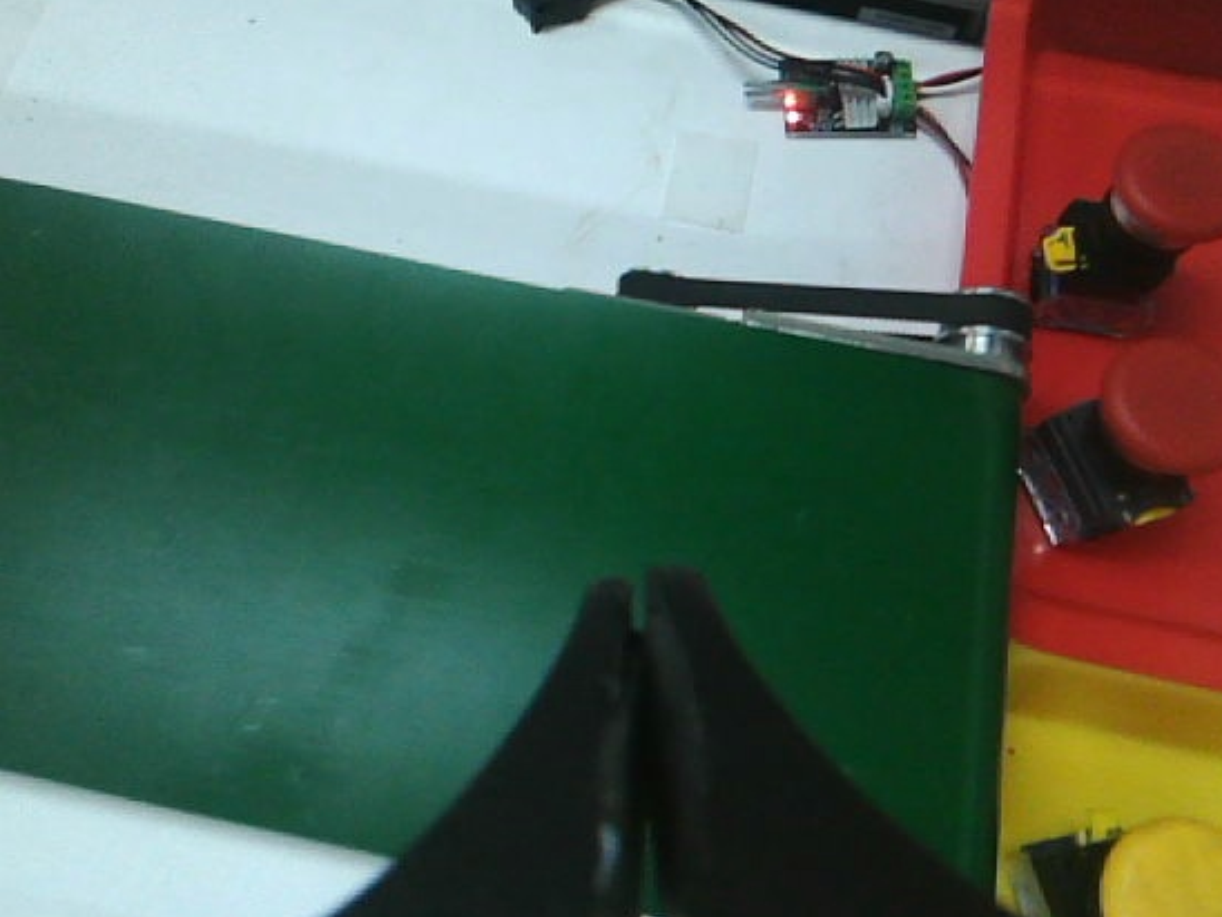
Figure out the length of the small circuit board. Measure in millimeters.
62 millimeters

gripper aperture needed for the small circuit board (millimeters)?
27 millimeters

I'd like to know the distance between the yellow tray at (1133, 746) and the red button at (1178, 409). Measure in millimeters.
105 millimeters

